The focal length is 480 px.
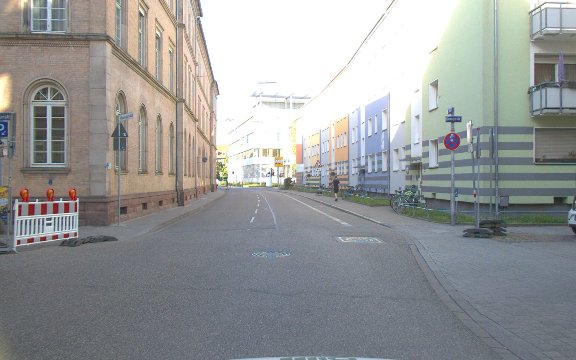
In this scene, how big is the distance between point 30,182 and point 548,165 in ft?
61.1

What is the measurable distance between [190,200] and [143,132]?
1105 centimetres

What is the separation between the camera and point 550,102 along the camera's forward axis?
17.5 metres

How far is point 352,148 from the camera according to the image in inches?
1799

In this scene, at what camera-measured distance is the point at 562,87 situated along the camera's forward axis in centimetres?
1752

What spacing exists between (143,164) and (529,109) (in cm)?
1605

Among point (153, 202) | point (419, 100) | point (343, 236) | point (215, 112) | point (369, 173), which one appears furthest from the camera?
point (215, 112)

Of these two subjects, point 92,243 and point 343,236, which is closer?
point 92,243

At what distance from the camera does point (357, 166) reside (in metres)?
43.9

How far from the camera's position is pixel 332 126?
56.0m

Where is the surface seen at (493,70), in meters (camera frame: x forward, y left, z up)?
(18.50, -7.67, 3.88)

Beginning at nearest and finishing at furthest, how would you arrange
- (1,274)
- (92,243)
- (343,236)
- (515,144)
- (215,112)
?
(1,274) → (92,243) → (343,236) → (515,144) → (215,112)

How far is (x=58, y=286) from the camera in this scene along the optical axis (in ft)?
22.8

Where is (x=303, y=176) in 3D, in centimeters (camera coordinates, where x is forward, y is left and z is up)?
(7504, -172, 8)

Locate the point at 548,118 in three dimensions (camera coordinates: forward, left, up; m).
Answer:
(18.63, -9.85, 2.16)

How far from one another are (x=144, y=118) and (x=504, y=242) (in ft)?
50.9

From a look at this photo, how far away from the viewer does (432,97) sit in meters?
24.5

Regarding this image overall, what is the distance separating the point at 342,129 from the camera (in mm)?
50390

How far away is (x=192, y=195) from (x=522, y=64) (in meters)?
22.6

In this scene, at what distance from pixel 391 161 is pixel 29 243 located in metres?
24.5

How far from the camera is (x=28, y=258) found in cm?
956

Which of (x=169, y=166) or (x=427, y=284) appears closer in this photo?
(x=427, y=284)
